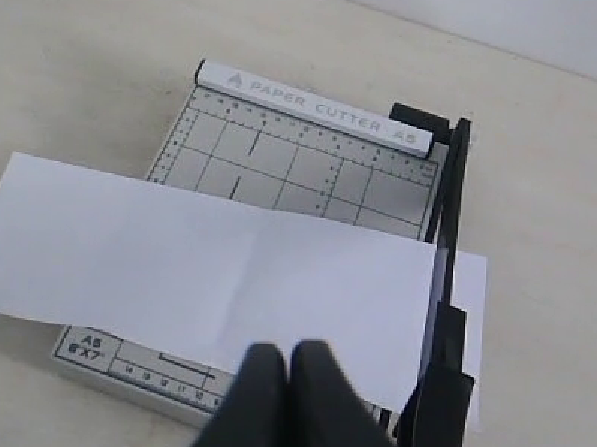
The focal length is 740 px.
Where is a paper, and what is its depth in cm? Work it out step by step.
Location: (190, 274)
Opposite edges: (178, 354), (214, 198)
Apparent span = √((214 − 178)² + (354 − 198)²) = 160 px
Actual span ≈ 9.9 cm
Depth = focal length × actual span / apparent span = 740 × 9.9 / 160 = 45.8 cm
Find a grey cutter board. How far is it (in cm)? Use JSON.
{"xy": [234, 147], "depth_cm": 48.1}
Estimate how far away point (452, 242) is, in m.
0.403
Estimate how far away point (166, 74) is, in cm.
55.4
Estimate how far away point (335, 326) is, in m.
0.425
